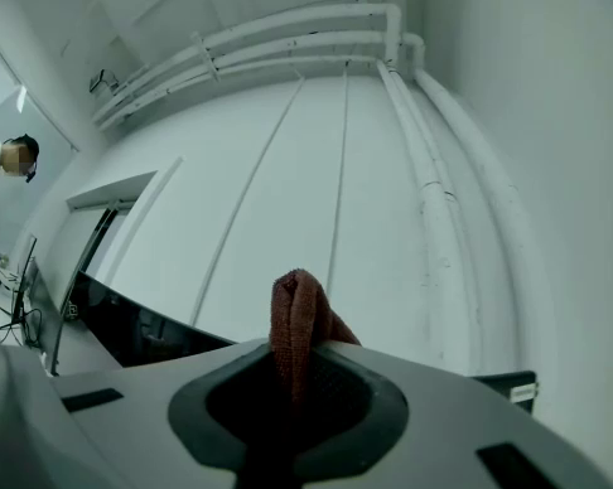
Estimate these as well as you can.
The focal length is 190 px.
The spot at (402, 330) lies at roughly 0.33m from the camera.
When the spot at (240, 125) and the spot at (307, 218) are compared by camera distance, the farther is the spot at (240, 125).
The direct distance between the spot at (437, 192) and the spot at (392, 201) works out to 0.14m.
